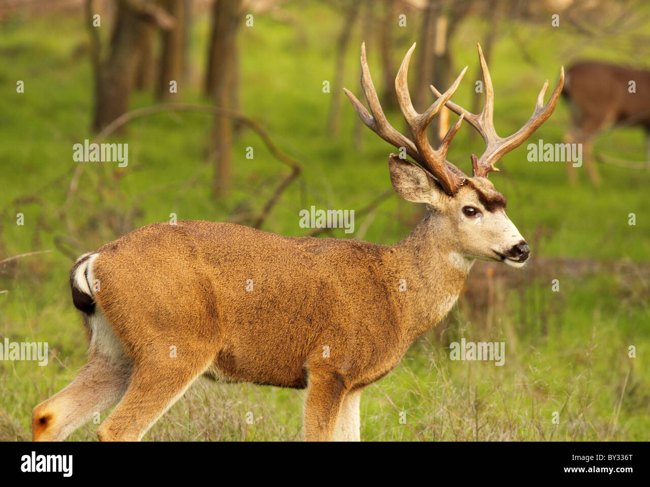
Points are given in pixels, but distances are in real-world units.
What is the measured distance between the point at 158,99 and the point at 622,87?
829 cm

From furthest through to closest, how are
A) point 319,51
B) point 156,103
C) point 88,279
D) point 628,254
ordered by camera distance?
point 319,51 → point 156,103 → point 628,254 → point 88,279

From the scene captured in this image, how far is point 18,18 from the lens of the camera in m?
22.3

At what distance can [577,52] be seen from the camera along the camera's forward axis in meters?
8.59

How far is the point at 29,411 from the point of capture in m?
5.37

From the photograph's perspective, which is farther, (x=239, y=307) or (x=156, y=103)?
(x=156, y=103)

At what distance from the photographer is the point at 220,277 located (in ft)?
14.0

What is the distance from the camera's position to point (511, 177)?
23.4 ft

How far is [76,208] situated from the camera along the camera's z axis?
9.59m

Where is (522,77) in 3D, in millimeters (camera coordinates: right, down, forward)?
(4390, -3694, 19038)

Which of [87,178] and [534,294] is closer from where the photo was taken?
[534,294]

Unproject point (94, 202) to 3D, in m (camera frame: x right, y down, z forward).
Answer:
(-2.57, -0.46, 9.57)

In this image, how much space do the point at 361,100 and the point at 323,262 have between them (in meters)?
12.3

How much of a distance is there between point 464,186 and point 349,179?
8079 millimetres

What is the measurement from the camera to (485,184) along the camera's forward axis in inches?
182

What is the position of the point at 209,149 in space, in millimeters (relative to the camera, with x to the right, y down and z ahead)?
(-1613, -1324, 12019)

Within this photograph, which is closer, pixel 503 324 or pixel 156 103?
pixel 503 324

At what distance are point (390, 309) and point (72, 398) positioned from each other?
1.69m

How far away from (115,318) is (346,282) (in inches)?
47.1

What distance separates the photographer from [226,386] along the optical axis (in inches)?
205

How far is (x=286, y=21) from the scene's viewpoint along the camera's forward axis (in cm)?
1903

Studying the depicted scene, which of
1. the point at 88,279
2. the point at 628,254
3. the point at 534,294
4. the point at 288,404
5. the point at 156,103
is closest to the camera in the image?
the point at 88,279

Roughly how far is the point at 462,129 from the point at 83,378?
468 inches
